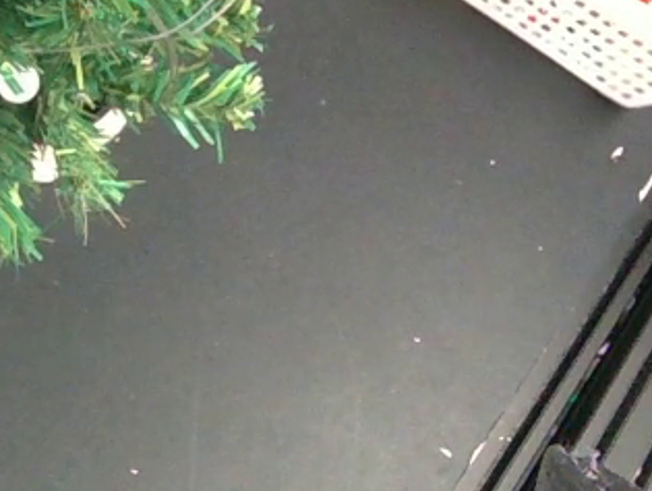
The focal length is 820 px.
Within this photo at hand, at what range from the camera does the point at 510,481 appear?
471mm

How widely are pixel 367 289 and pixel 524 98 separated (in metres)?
0.181

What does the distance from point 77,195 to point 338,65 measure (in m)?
0.269

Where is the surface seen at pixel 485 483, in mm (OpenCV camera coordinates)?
(86, 130, 464)

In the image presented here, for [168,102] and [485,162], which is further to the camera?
[485,162]

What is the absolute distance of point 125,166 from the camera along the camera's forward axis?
1.451 feet

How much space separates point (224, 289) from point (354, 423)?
0.330ft

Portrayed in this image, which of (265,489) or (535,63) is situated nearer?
(265,489)

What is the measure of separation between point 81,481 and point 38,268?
0.109 metres

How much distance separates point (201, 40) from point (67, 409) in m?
0.199

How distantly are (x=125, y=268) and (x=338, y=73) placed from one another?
184mm

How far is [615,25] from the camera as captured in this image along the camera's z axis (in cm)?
49.1

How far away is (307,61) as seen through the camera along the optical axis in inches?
19.83

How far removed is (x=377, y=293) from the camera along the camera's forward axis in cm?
47.3

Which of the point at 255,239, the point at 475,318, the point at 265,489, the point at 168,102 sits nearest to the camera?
the point at 168,102

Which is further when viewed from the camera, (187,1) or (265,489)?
(265,489)

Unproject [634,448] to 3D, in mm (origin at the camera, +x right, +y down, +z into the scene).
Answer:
(179, 119, 504)

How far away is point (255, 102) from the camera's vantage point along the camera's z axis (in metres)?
0.326

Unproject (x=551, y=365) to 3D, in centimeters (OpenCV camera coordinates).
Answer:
(13.1, 7.0, 50.0)

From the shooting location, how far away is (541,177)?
21.18 inches

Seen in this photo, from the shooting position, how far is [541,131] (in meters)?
0.549

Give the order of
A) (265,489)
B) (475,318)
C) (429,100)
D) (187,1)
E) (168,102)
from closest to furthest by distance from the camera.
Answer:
(187,1) → (168,102) → (265,489) → (475,318) → (429,100)

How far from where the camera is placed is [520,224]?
1.710ft
